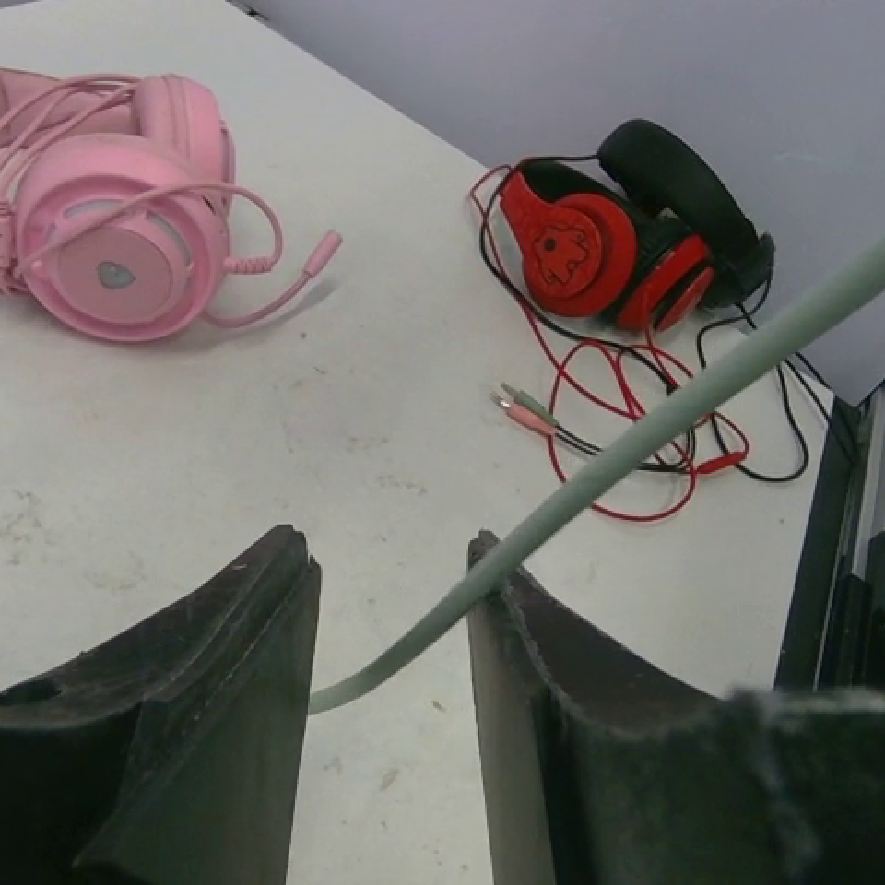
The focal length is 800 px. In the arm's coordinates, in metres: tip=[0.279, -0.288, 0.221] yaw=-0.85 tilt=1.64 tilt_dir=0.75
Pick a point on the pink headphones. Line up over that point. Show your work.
Pink headphones: at (104, 146)
Where the gripper would land: (204, 862)
Error right in the picture ≈ -0.116 m
Error up in the picture ≈ 0.265 m
Picture right, in the arm's axes = (cos(yaw), sin(yaw)) = (cos(-0.85), sin(-0.85)) = (0.660, -0.751)
Picture up, in the arm's axes = (-sin(yaw), cos(yaw)) = (0.751, 0.660)
Move = error right × picture right + error up × picture up = -0.116 × (0.660, -0.751) + 0.265 × (0.751, 0.660) = (0.122, 0.262) m
Target = tip + move = (0.279, -0.288) + (0.122, 0.262) = (0.401, -0.026) m
Distance to move = √(0.122² + 0.262²) = 0.289 m
Lined up before the move (within 0.02 m)? 0.289 ≥ 0.02, so no
